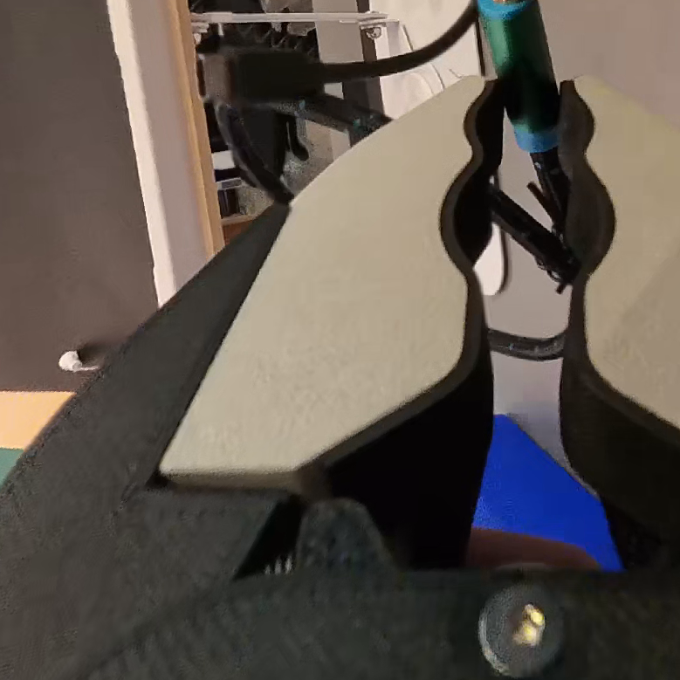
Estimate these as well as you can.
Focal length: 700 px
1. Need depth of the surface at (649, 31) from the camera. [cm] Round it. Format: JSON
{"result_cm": 24}
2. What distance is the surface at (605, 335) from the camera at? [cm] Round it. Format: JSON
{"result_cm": 7}
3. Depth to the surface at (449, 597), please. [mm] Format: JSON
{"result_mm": 57}
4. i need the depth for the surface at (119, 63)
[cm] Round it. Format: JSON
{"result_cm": 36}
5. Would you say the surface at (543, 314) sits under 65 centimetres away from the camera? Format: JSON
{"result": true}
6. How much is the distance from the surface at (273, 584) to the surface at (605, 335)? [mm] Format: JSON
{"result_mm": 38}
